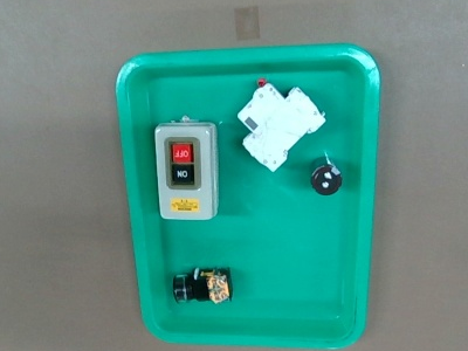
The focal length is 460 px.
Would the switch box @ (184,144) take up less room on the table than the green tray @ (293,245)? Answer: Yes
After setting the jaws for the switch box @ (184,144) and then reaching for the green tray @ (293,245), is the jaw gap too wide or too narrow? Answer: Too narrow
